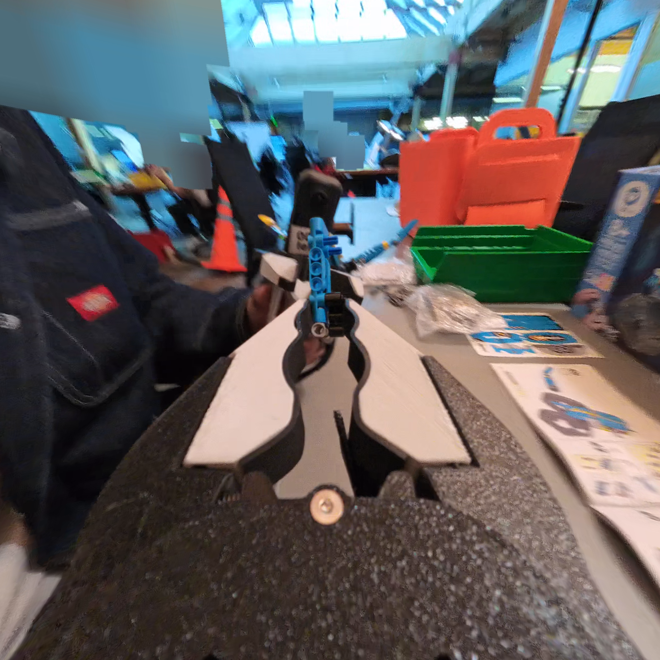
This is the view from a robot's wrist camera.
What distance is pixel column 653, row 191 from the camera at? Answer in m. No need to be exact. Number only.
0.34
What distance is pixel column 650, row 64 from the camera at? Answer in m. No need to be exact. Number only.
3.77
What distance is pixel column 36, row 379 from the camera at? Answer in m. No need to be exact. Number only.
0.21
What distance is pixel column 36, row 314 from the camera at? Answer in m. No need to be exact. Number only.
0.22
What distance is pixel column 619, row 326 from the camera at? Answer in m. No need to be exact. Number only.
0.40
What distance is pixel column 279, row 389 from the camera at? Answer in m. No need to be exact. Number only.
0.08
